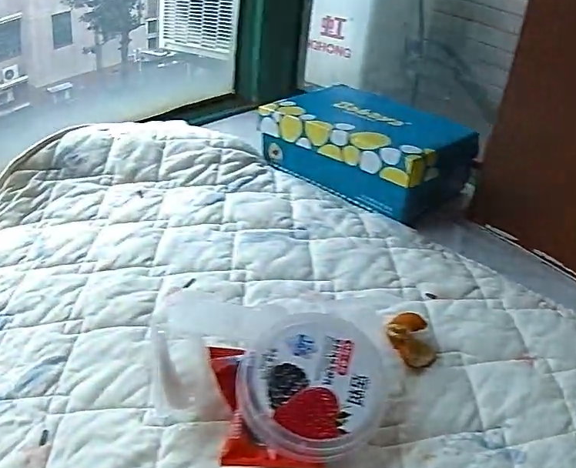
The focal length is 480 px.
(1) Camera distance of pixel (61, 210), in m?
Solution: 0.51 metres
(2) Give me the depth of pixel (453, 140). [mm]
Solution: 511 millimetres
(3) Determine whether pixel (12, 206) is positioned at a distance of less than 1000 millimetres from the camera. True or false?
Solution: True
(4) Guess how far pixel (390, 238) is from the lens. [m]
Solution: 0.48 metres
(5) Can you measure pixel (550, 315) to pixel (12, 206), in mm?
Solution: 599 millimetres
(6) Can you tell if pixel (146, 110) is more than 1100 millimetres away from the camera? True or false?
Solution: False
